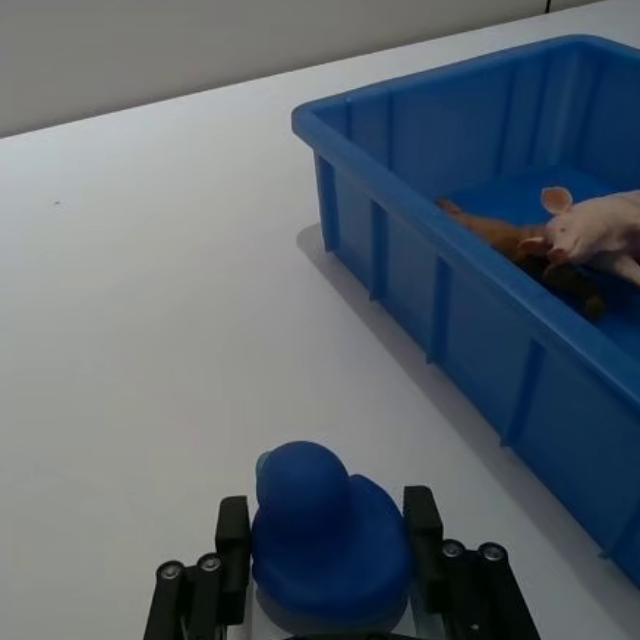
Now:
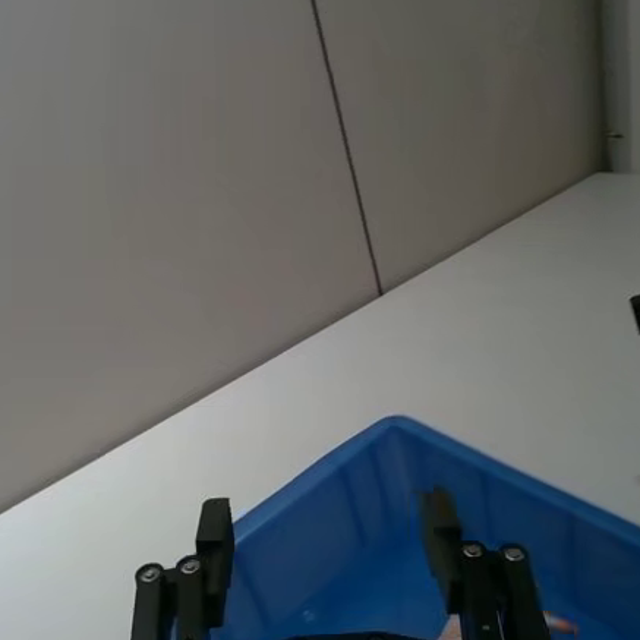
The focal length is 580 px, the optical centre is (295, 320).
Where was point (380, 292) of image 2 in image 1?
[547, 10]
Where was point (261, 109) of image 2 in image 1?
out of view
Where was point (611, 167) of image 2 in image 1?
out of view
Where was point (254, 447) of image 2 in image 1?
hidden
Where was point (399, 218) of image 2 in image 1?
out of view
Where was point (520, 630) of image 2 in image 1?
on the gripper
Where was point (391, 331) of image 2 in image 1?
hidden
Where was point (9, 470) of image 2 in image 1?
[139, 58]
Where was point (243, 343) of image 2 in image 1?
[391, 12]
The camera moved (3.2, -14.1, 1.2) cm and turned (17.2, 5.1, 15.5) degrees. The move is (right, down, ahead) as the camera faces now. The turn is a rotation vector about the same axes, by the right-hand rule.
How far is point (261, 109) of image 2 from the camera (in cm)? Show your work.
In image 1: out of view, so can't triangulate
Depth by eye ≈ 52.1 cm
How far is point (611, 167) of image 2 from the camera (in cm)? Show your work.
In image 1: out of view, so can't triangulate
Depth by eye ≈ 79.1 cm
